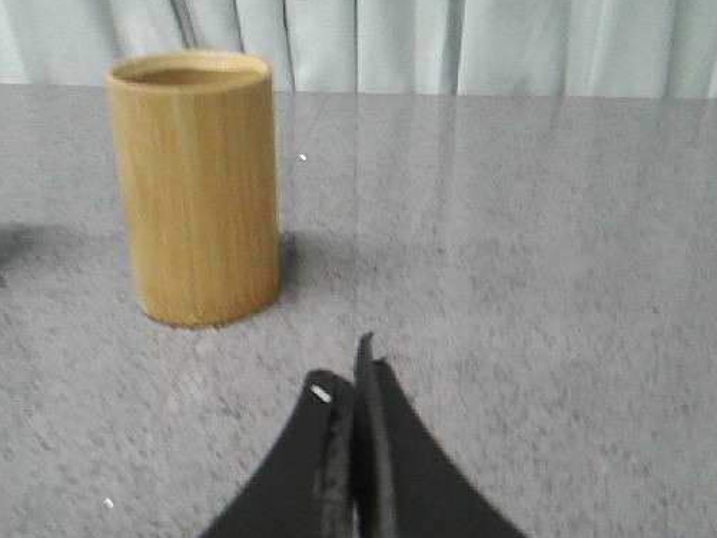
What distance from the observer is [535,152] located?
604 millimetres

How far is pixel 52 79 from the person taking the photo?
80.1 centimetres

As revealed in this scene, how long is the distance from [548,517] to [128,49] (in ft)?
2.307

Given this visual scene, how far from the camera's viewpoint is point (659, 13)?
69.2cm

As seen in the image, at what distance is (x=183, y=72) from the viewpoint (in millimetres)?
376

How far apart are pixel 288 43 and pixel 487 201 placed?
35.3 centimetres

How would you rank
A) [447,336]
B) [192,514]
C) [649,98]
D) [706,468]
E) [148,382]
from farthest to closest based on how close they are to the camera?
[649,98] → [447,336] → [148,382] → [706,468] → [192,514]

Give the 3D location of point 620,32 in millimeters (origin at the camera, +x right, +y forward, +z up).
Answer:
(263, 708, 238)

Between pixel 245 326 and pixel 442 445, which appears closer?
pixel 442 445

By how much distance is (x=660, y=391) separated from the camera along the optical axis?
1.082ft

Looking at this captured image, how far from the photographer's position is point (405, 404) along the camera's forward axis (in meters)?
0.100

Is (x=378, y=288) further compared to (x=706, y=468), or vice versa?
(x=378, y=288)

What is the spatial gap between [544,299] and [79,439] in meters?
0.248

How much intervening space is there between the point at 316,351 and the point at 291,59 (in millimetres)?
493

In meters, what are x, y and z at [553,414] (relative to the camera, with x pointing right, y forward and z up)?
(0.085, 0.316, -0.063)

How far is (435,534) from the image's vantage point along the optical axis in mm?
70

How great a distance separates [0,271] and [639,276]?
38.1 centimetres

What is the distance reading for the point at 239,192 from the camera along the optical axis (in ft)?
1.129

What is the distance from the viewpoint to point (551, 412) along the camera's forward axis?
0.317m

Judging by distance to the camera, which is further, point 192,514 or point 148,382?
point 148,382

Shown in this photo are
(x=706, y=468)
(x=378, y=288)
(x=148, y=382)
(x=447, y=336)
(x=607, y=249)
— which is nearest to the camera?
(x=706, y=468)

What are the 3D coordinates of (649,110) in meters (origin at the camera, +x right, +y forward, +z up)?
(0.287, 0.703, 0.157)

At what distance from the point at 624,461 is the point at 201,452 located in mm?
171
